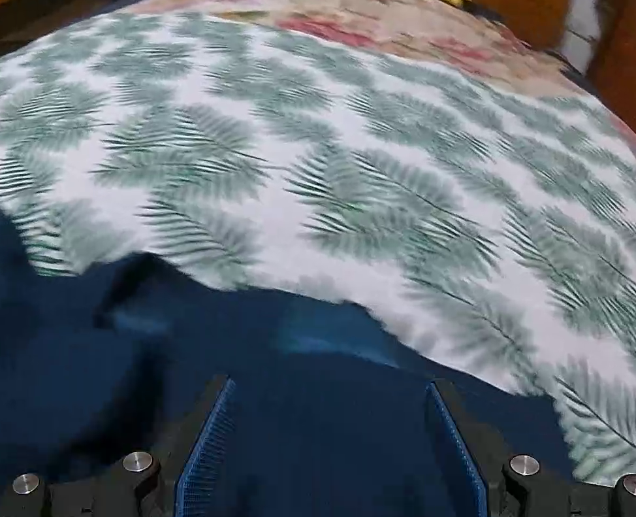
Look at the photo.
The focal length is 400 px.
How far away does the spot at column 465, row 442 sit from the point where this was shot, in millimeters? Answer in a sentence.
The z-distance from the camera to the spot at column 465, row 442 is 82 mm.
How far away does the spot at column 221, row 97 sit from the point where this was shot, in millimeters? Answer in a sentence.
The z-distance from the camera to the spot at column 221, row 97 is 453 mm.
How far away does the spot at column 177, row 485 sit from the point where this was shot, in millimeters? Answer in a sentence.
The z-distance from the camera to the spot at column 177, row 485 is 68 mm.
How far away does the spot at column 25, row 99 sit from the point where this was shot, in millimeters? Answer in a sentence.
The z-distance from the camera to the spot at column 25, row 99 is 402 mm.
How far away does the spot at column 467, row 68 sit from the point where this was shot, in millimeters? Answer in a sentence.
The z-distance from the camera to the spot at column 467, row 68 is 786 mm.
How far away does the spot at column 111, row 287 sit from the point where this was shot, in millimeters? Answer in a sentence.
The z-distance from the camera to the spot at column 111, row 287 is 206 mm.
